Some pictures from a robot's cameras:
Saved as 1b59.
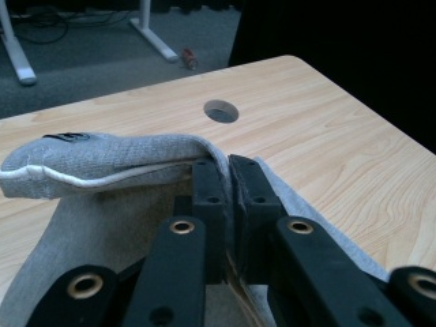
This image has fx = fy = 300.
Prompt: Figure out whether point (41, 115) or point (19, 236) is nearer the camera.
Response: point (19, 236)

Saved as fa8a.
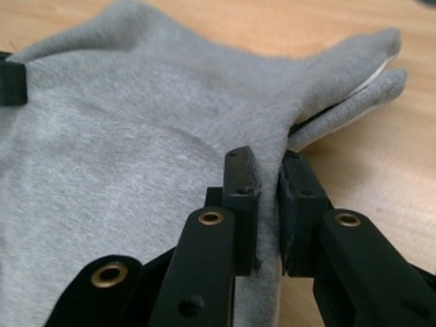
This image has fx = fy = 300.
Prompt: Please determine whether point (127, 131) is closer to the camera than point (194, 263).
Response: no

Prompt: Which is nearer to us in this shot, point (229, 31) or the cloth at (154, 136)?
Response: the cloth at (154, 136)

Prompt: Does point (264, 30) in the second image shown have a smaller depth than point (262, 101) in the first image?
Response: yes

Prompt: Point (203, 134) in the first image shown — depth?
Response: approximately 369mm

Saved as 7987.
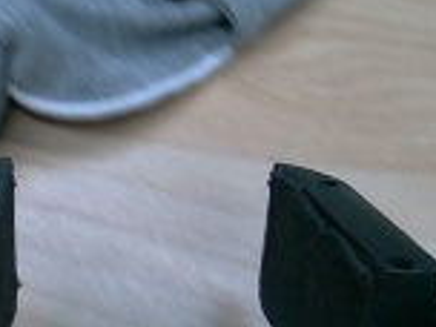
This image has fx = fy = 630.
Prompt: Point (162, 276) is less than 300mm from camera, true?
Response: yes

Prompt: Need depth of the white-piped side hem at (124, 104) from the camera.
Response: approximately 135mm

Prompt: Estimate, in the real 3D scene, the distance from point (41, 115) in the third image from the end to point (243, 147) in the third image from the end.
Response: approximately 241mm

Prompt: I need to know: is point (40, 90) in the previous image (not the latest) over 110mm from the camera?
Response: yes

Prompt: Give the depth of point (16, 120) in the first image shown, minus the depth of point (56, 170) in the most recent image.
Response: 177mm

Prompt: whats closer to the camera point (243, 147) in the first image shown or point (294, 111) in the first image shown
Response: point (243, 147) in the first image shown

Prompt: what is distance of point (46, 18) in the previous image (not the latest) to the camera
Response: approximately 342mm

